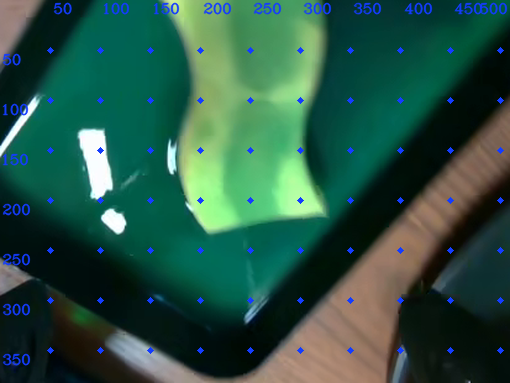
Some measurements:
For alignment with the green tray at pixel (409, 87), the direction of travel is right.
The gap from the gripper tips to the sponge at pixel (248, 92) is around 116mm.
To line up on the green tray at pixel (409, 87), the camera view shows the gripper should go up.
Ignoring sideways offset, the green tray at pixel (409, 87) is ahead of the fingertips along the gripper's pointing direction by 141mm.
